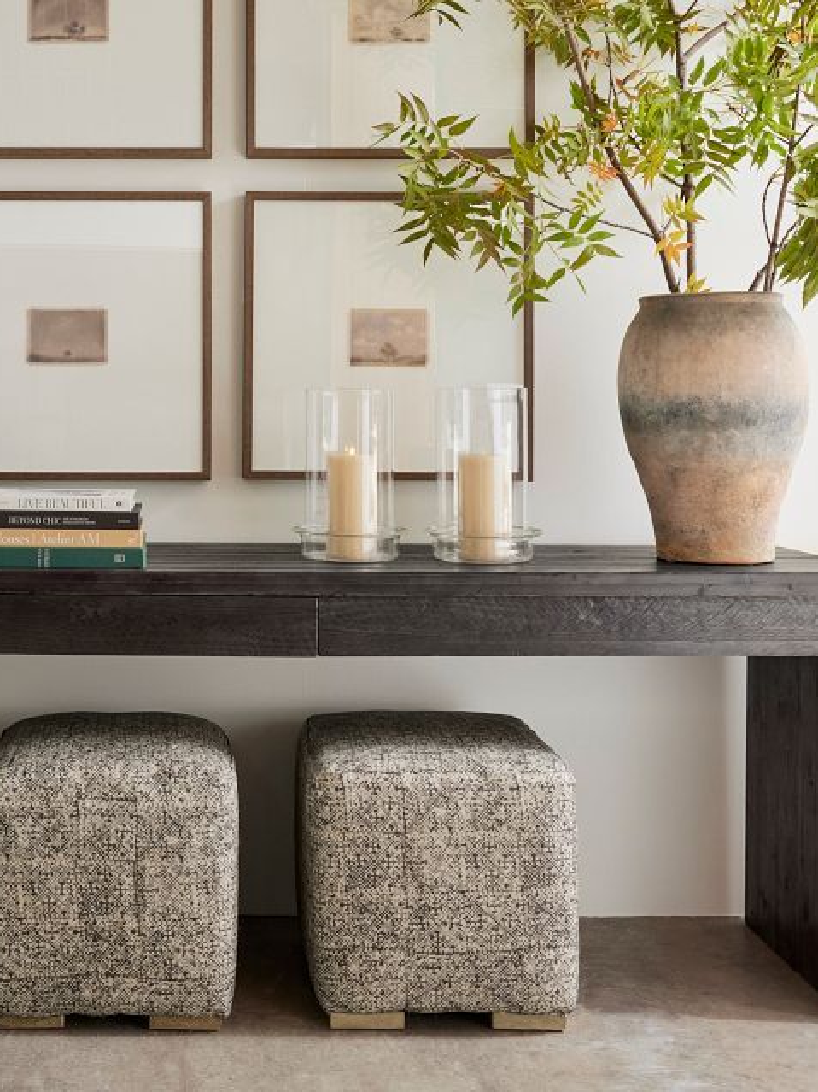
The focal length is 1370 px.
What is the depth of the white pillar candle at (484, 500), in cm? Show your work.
Endpoints: (485, 453), (484, 561)
Real size ≈ 17.9 cm
Size in pixels = √((485 - 484)² + (561 - 453)²) = 108 px
Depth = focal length × real size / size in pixels = 1370 × 17.9 / 108 = 227.1 cm
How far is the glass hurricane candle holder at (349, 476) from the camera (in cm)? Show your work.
Endpoints: (349, 389), (349, 563)
Real size ≈ 29.6 cm
Size in pixels = 563 - 389 = 174 px
Depth = focal length × real size / size in pixels = 1370 × 29.6 / 174 = 233.1 cm
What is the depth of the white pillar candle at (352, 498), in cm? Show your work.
Endpoints: (352, 449), (352, 561)
Real size ≈ 18.4 cm
Size in pixels = 561 - 449 = 112 px
Depth = focal length × real size / size in pixels = 1370 × 18.4 / 112 = 225.1 cm
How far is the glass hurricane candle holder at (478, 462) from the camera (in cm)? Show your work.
Endpoints: (484, 385), (484, 564)
Real size ≈ 30.4 cm
Size in pixels = 564 - 385 = 179 px
Depth = focal length × real size / size in pixels = 1370 × 30.4 / 179 = 232.7 cm
